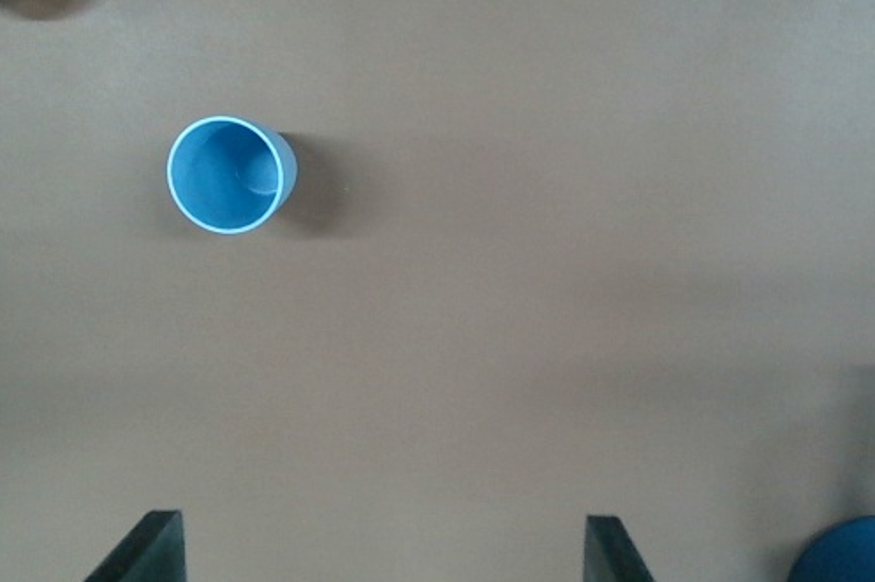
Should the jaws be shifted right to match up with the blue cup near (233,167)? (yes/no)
No.
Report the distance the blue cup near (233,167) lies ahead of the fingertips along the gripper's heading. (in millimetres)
The gripper's remaining advance to be level with the blue cup near (233,167) is 402 millimetres.
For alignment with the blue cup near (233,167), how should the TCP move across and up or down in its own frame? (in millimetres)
To center the blue cup near (233,167) on the tool axis, the gripper moves 149 millimetres to the left and 108 millimetres up.
